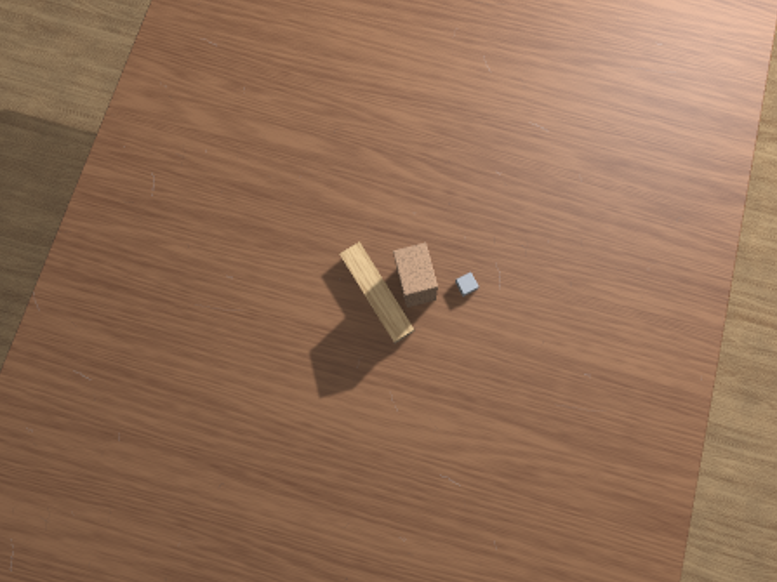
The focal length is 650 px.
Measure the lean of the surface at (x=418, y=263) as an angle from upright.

~90°.

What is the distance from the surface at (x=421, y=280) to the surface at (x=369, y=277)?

~9 centimeters.

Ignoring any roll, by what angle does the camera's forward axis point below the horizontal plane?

~81°.

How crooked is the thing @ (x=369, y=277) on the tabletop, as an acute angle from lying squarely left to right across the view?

~58°.

